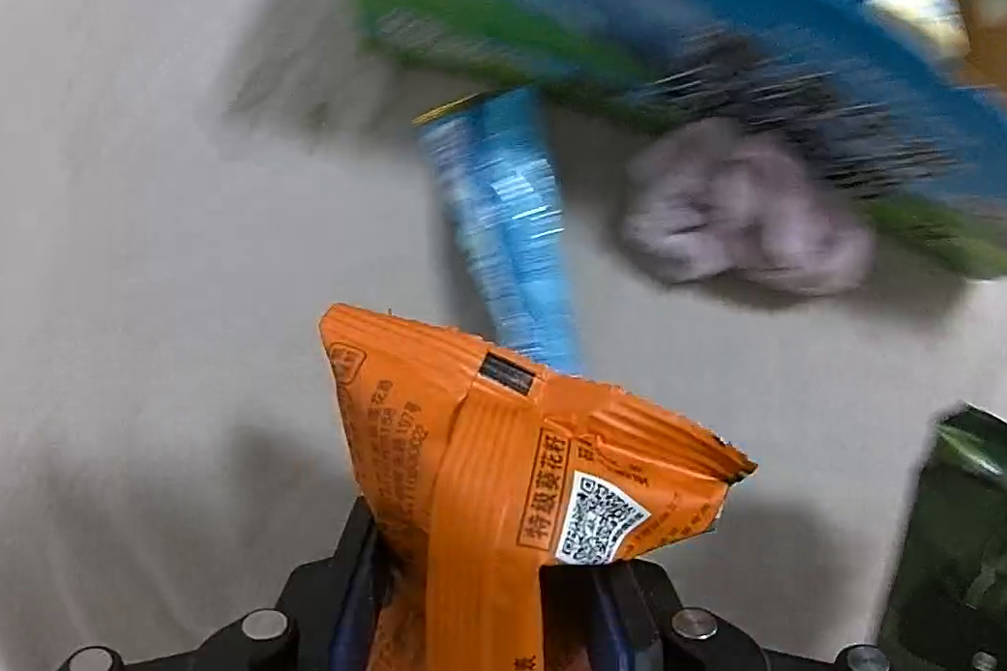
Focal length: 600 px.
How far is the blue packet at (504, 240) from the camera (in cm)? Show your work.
Actual size ≈ 4.0 cm
Edge pixels: (457, 252), (562, 226)
Size in the image = sqrt((562 - 457)^2 + (252 - 226)^2) = 108 px
Distance = focal length * actual size / size in the image = 600 * 4.0 / 108 = 22.2 cm
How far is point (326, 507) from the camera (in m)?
0.206
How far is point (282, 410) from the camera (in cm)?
20.7
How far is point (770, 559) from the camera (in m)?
0.222
